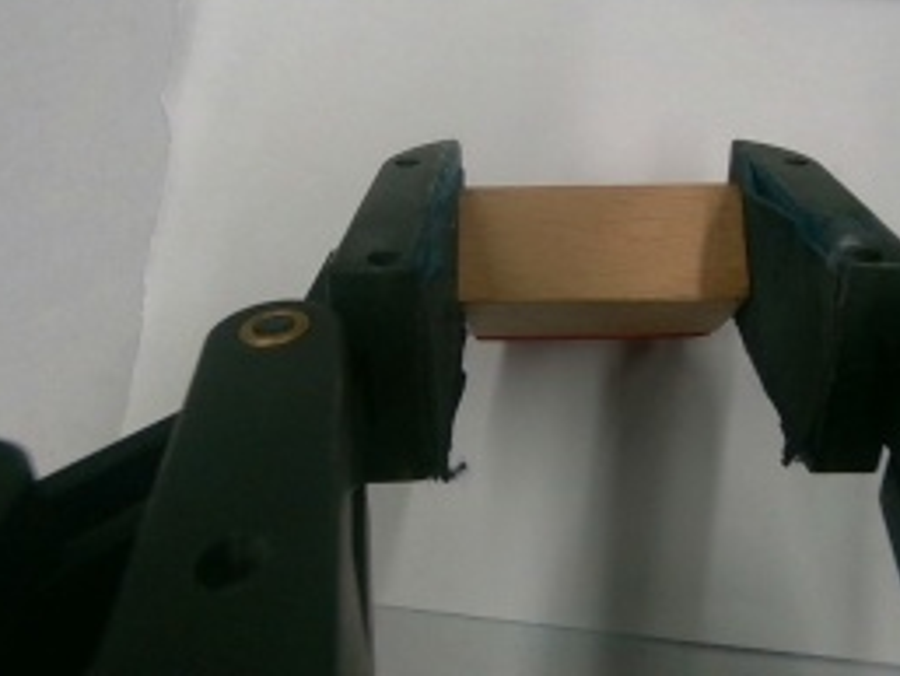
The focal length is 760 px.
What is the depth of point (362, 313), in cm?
7.6
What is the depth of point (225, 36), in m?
0.137
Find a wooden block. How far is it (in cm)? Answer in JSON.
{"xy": [590, 260], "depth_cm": 9.4}
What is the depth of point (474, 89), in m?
0.132
